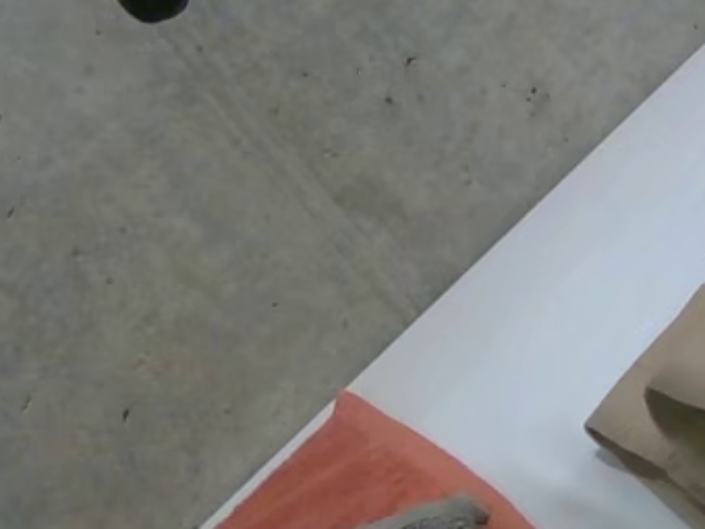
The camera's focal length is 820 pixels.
Which one is closer up, the spot at pixel (424, 330) or the spot at pixel (430, 467)? spot at pixel (430, 467)
Give the depth of the spot at pixel (434, 235) relative to the camera. Measure in centimeters. Just the number. 68.8
In this picture, how far from the camera is the spot at pixel (355, 343)? Measure in centimeters. Just the number. 67.4
Could you estimate how far the spot at pixel (160, 156) is from the camera? Measure in centimeters. Just the number. 63.3
At what distance from the camera does the spot at pixel (189, 187) appear? Measure in centimeters. Just the number. 63.9
what's the real distance the spot at pixel (430, 467) to the spot at pixel (189, 187)
Measure in centimeters. Just the number. 31.7
How far does the spot at pixel (187, 395) lie from the point of view of this shot? Measure in centimeters. Just the number. 64.3
Give me the direct distance from the spot at pixel (160, 156) to the spot at pixel (355, 343). Measure in centimeters. Just the number. 21.0
